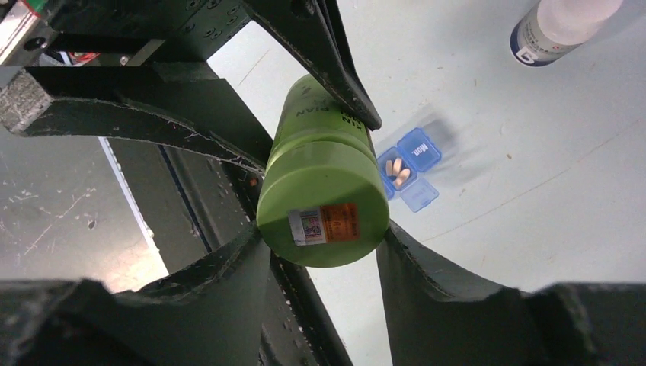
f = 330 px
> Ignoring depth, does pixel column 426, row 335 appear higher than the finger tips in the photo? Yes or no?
No.
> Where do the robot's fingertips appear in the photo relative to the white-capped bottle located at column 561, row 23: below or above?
The robot's fingertips appear below the white-capped bottle located at column 561, row 23 in the photo.
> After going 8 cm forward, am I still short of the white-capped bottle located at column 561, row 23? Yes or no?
yes
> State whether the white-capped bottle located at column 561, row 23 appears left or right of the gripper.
Right.
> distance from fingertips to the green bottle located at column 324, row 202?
1.4 in in a straight line.
